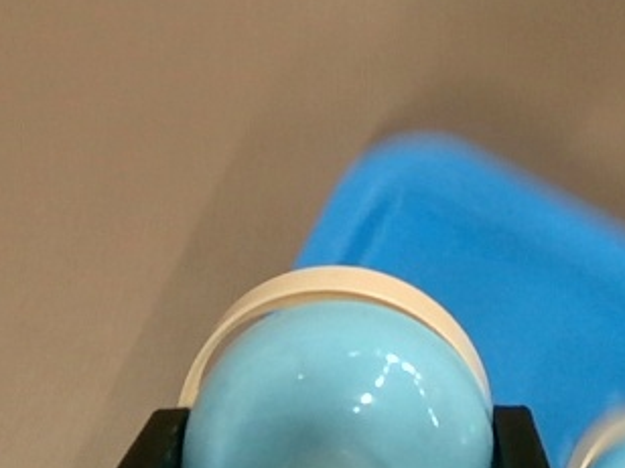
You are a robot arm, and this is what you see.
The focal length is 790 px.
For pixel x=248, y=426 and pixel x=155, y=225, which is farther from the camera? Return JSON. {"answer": "pixel x=155, y=225"}
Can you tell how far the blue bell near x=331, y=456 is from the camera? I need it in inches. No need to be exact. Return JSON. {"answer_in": 5}
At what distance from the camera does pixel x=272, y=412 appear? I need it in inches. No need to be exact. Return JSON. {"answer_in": 5}
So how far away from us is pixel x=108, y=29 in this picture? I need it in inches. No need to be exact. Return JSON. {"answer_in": 12}
